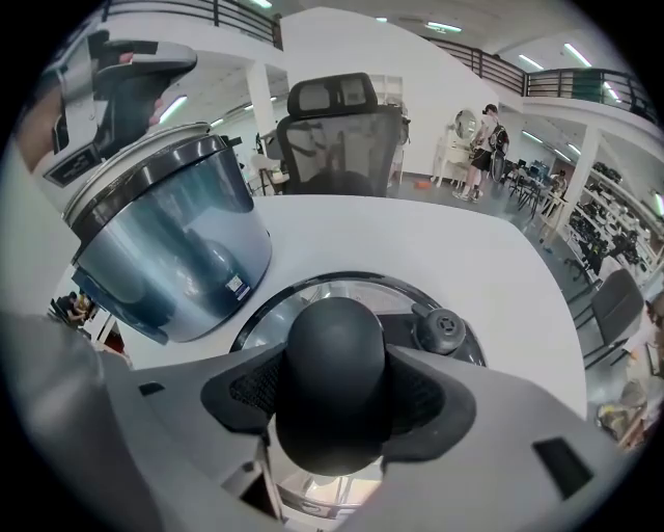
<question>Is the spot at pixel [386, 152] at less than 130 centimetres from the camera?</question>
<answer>Yes</answer>
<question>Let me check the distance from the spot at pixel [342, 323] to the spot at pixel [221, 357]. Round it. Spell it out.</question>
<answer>Seven centimetres</answer>
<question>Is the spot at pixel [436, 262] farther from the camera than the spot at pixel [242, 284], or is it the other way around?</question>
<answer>The spot at pixel [436, 262]</answer>
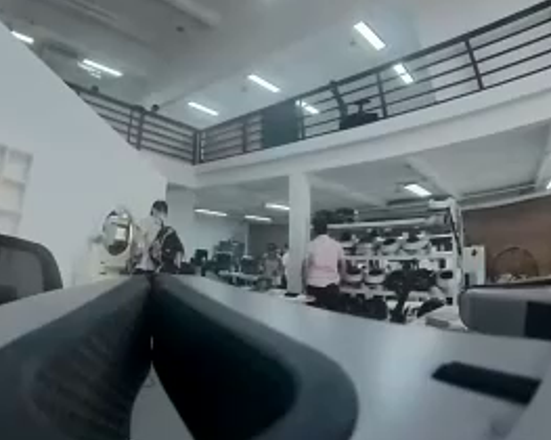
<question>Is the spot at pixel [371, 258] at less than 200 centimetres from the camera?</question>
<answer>No</answer>
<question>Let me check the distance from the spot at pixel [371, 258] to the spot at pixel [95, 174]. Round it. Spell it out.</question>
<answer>Three hundred fifty centimetres</answer>
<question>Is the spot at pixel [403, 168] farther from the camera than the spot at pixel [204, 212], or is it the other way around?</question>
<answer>The spot at pixel [204, 212]</answer>
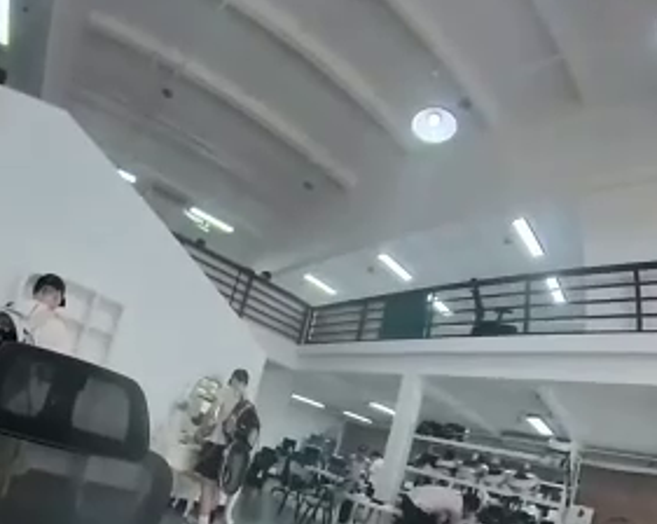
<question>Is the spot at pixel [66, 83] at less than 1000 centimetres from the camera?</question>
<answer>Yes</answer>
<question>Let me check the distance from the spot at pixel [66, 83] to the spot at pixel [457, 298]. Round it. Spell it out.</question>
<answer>Six hundred eighty-one centimetres</answer>
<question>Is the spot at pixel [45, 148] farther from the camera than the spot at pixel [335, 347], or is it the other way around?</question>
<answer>The spot at pixel [335, 347]</answer>
